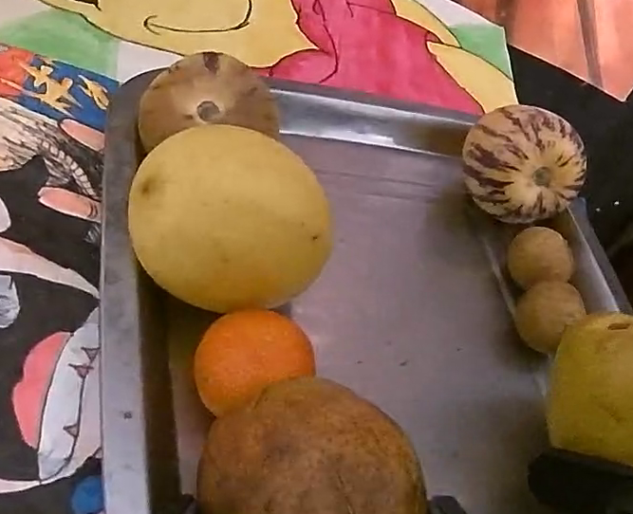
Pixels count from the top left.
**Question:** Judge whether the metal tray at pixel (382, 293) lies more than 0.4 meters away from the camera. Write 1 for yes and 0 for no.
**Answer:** 0

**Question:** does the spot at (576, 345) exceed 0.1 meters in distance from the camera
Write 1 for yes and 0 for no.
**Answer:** 1

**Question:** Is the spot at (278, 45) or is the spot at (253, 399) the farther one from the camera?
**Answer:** the spot at (278, 45)

